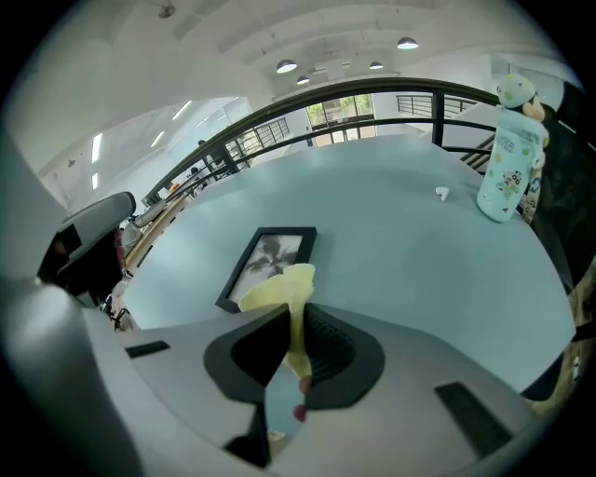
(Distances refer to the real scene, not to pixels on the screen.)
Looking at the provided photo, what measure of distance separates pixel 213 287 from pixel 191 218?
43.9cm

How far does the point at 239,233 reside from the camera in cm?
29.4

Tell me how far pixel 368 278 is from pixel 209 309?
0.23 meters

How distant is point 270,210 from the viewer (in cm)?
31.9

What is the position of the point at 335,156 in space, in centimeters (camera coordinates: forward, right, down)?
(44.2, 13.9, -26.4)

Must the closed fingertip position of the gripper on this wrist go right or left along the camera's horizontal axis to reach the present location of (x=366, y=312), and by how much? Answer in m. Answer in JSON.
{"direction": "right", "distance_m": 0.081}

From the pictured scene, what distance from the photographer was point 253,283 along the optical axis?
0.611 feet

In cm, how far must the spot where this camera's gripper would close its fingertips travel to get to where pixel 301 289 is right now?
1.3

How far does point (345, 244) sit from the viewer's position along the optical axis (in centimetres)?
19.1

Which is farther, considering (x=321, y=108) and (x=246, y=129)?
(x=321, y=108)

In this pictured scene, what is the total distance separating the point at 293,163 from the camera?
20.29 inches

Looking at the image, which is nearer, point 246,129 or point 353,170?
point 353,170

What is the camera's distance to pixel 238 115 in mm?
4120

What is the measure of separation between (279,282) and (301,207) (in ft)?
0.66

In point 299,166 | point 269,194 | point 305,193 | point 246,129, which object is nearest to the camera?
point 305,193

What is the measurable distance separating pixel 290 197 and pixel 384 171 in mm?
238

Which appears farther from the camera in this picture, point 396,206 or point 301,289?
point 396,206

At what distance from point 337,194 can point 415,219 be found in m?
0.15

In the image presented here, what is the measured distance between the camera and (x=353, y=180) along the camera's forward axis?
298mm

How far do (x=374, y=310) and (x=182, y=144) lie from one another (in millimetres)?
7178

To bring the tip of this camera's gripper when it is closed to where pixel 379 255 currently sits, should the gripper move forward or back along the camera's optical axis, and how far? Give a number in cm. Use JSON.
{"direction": "forward", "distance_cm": 5.5}

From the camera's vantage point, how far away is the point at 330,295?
5.89 inches

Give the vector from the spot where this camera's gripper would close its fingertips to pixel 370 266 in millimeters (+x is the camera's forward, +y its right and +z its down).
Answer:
(50, 98, -9)

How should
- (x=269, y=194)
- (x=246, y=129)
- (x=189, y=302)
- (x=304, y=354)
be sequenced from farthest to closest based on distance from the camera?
(x=246, y=129)
(x=269, y=194)
(x=189, y=302)
(x=304, y=354)

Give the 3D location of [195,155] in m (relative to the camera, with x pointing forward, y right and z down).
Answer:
(0.879, -0.807, -0.609)

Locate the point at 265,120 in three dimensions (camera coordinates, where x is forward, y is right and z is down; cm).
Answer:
(70.0, -18.4, -67.2)

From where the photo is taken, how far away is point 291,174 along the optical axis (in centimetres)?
43.3
